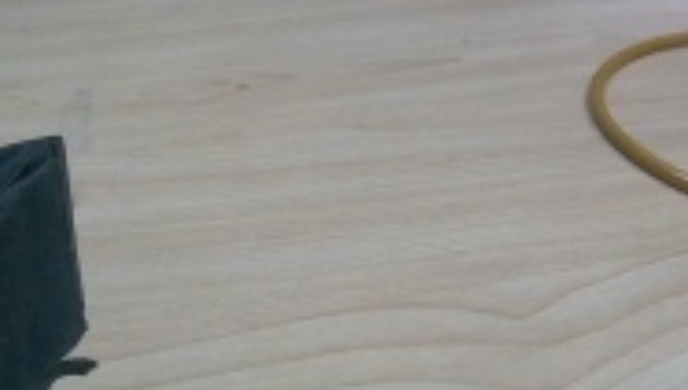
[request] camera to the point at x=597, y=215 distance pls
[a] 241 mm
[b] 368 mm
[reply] a
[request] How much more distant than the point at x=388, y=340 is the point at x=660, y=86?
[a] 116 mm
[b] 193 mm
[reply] a
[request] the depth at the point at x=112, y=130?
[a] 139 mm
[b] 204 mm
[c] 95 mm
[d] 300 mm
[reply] d
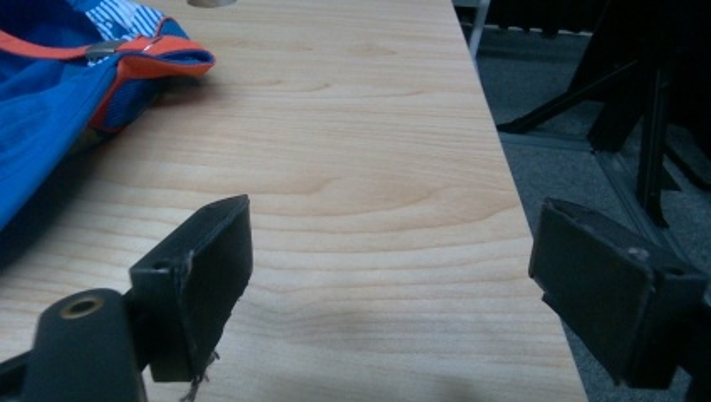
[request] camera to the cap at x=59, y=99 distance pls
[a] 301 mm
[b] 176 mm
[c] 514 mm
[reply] b
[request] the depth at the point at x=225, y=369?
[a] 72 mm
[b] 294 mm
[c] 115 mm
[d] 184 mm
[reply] c
